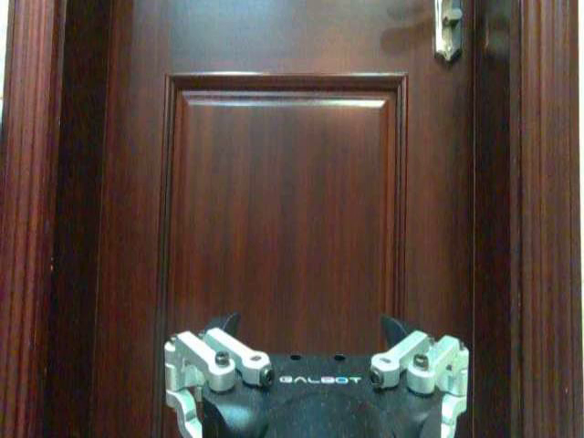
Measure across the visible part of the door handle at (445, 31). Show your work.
True size ≈ 4.4 cm
Endpoints: (435, 31), (461, 31)
Size in the image = 461 - 435 = 26 px
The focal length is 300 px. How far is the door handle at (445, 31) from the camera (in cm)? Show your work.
Distance = focal length · true size / size in the image = 300 · 4.4 / 26 = 50.8 cm
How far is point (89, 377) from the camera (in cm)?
54.0
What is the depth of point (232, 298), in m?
0.555
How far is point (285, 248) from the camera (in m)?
0.551
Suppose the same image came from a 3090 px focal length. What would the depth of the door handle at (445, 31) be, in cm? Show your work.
Distance = focal length · true size / size in the image = 3090 · 4.4 / 26 = 522.9 cm
